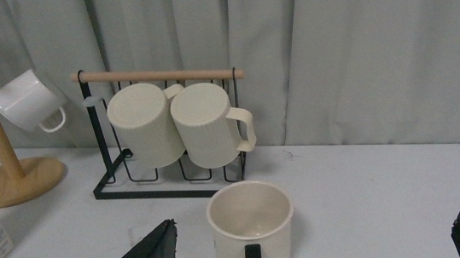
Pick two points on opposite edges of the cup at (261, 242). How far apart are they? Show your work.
Real span ≈ 8.1 cm
Edges: (214, 242), (290, 242)
Span in the image = 290 - 214 = 76 px
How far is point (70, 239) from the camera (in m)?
0.441
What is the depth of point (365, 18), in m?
0.486
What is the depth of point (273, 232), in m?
0.335
